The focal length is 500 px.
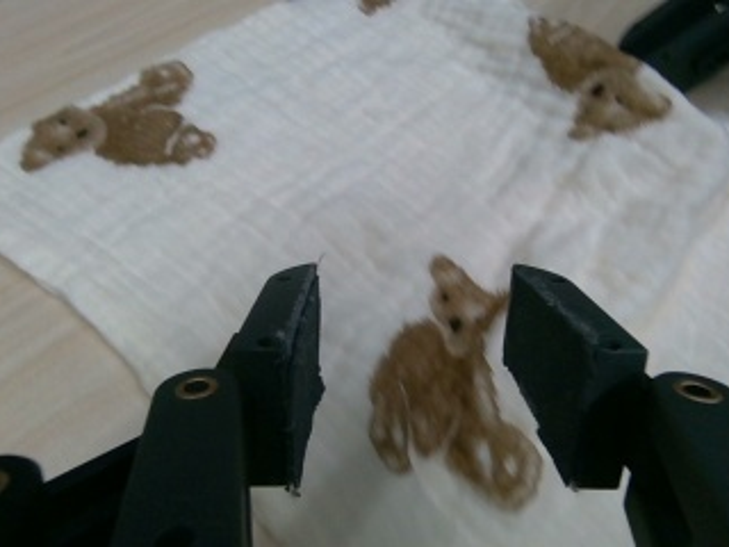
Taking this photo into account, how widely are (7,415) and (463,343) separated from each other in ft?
0.46

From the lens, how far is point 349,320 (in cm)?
16.9

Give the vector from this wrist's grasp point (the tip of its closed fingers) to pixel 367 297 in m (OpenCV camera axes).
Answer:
(-0.010, 0.001, 0.060)

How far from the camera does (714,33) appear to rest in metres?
0.20

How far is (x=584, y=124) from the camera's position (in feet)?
0.75

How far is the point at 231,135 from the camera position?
0.21m

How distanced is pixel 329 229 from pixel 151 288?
0.07 metres

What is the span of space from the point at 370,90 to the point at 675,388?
19.9 centimetres

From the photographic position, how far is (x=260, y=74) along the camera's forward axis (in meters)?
0.23

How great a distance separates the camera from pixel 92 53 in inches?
9.30

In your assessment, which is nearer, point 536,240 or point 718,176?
point 536,240

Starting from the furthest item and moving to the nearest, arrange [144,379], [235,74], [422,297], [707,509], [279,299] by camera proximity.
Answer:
[235,74] → [422,297] → [144,379] → [279,299] → [707,509]

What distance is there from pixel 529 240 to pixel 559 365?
118mm

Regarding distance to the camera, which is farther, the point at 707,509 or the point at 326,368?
the point at 326,368

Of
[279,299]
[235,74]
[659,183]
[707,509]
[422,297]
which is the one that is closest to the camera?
[707,509]

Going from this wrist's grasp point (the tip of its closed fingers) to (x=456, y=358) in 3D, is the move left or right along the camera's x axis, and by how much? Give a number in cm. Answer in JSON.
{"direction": "right", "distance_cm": 1.9}

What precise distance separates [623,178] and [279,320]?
186 millimetres

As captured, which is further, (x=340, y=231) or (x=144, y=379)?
(x=340, y=231)

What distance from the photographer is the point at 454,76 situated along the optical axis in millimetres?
242

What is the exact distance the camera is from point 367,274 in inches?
7.02

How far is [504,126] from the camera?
0.737 ft

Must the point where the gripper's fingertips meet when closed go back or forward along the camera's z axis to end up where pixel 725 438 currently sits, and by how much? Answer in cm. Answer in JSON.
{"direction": "back", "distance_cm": 5.5}

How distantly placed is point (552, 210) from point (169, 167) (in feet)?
0.51

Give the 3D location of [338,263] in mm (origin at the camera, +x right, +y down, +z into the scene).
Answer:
(-9, -4, 181)

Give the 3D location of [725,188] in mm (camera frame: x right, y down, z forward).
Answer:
(157, -37, 211)

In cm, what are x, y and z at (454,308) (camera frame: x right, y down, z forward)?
(3.1, 1.2, 17.2)

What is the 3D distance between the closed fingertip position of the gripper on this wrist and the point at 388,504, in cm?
6.3
